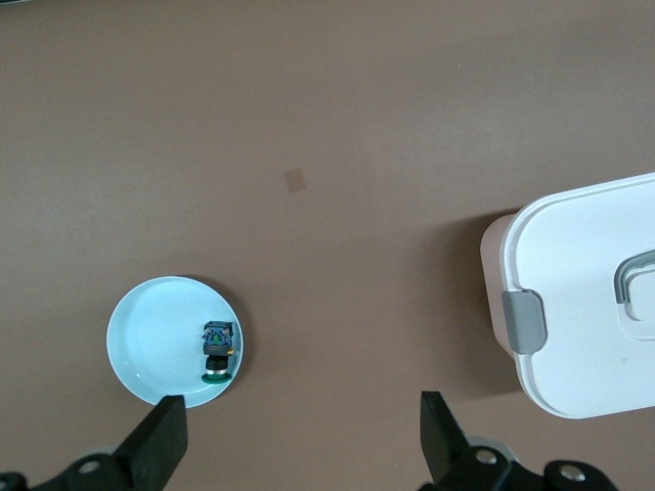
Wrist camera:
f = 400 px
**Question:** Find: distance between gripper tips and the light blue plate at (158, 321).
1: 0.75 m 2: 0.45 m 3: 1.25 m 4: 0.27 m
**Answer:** 2

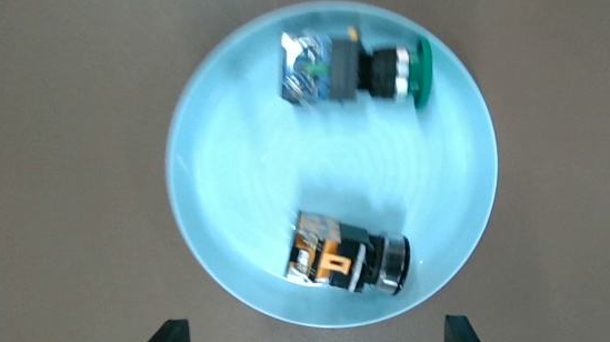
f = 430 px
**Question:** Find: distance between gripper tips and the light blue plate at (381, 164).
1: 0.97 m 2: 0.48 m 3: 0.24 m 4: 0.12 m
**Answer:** 4

